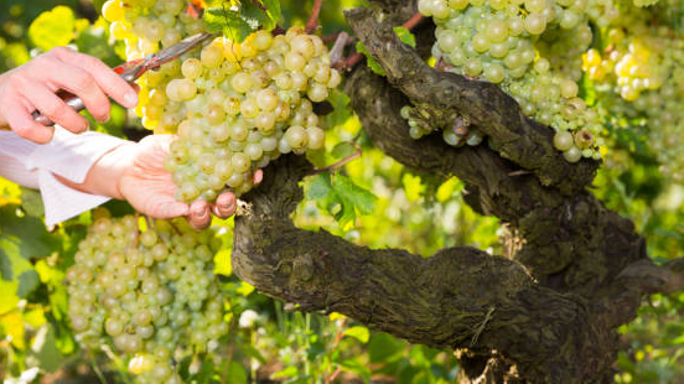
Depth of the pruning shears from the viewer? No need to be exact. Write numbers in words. nine hundred eighty-three millimetres
